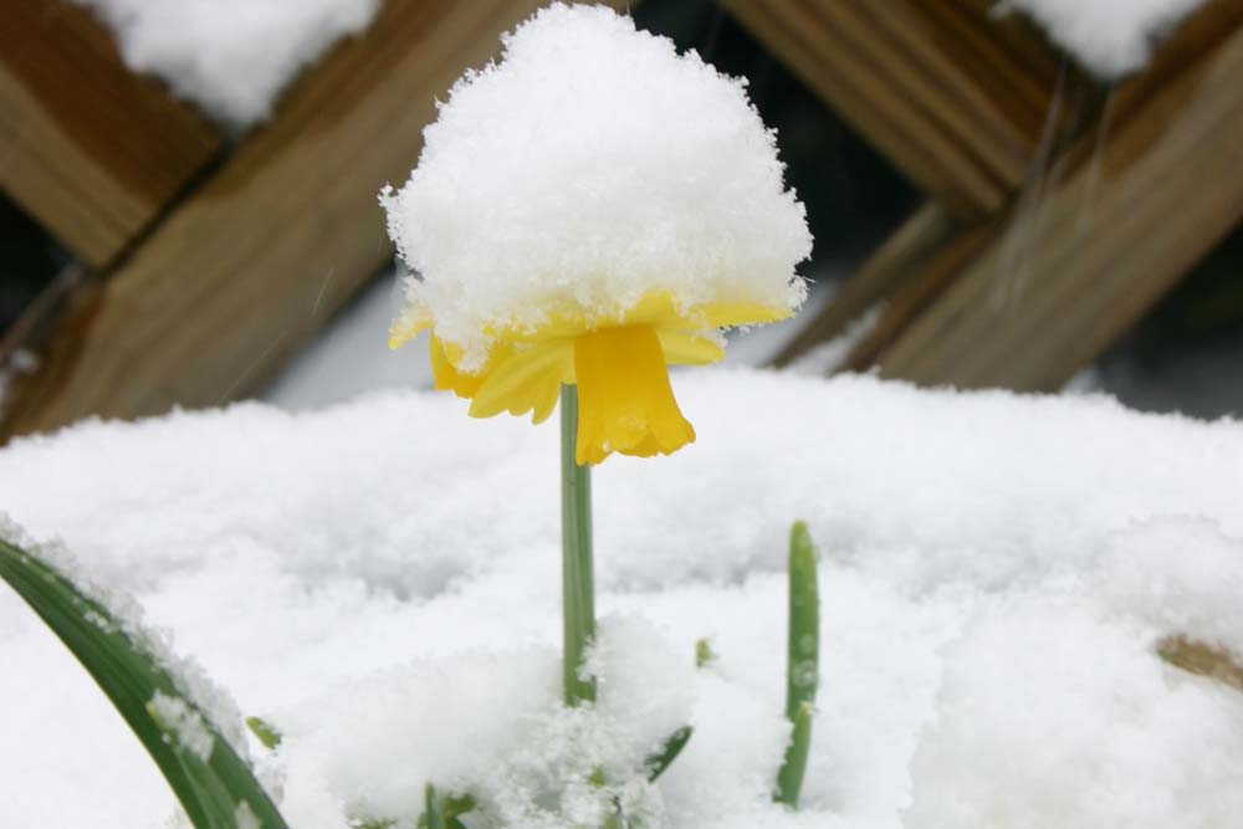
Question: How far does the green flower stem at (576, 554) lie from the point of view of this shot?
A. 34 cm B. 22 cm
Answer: A

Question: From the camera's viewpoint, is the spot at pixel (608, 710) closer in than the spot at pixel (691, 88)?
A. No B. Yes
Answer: A

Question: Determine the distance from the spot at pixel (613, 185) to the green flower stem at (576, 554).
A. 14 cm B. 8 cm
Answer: B

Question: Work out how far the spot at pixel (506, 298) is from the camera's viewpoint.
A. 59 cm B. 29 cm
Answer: B

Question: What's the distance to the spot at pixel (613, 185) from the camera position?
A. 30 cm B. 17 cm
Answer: A

